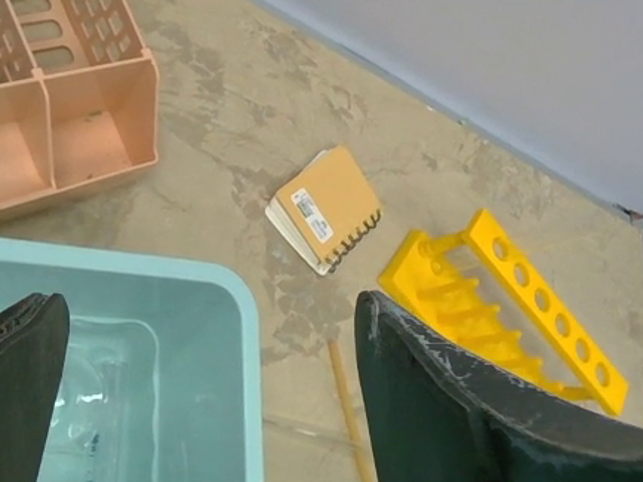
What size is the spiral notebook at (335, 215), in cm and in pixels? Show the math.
Physical size ≈ 8.3 cm
Edge pixels: (298, 174), (358, 240)
Apparent size = √((358 - 298)² + (240 - 174)²) = 89 px
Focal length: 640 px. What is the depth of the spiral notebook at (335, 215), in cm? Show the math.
Distance = focal length × physical size / apparent size = 640 × 8.3 / 89 = 59.7 cm
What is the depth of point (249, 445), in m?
0.33
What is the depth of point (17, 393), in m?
0.11
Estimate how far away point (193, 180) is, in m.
0.54
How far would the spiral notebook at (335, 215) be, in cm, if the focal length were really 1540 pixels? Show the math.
Distance = focal length × physical size / apparent size = 1540 × 8.3 / 89 = 143.6 cm
